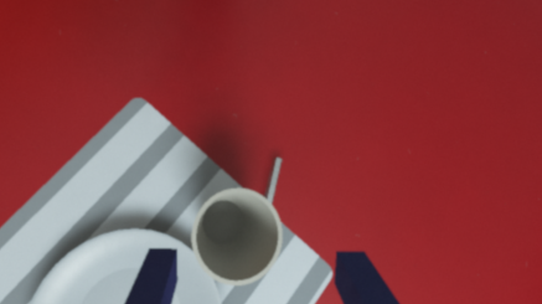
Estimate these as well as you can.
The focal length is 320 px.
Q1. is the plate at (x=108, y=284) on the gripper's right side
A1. No.

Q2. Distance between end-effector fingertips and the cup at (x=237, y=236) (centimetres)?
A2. 18.6 centimetres.

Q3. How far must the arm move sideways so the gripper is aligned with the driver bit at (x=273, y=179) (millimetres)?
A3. Right 30 millimetres.

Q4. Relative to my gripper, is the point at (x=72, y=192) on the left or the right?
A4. Left.

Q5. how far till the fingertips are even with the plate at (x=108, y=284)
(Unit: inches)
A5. 5.3 inches.

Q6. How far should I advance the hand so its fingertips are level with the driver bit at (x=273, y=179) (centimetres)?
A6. 18.6 centimetres.

